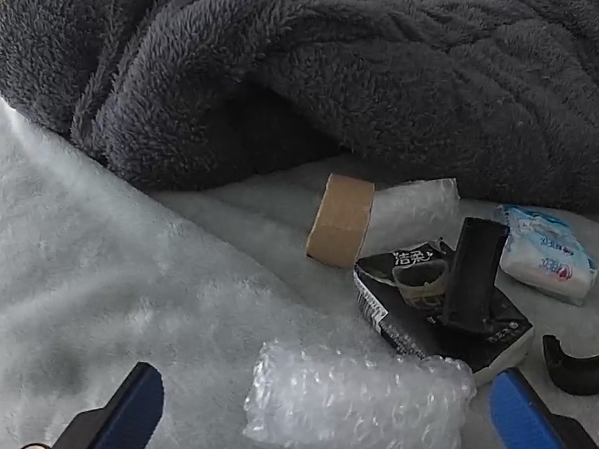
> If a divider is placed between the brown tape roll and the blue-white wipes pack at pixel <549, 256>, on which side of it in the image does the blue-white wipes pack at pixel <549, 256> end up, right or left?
right
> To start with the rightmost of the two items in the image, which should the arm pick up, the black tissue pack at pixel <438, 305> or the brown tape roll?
the black tissue pack
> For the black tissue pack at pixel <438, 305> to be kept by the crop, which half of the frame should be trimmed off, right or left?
left
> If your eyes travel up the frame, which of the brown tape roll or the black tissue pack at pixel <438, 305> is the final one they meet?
the brown tape roll
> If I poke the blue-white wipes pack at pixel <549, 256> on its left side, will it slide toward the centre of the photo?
no
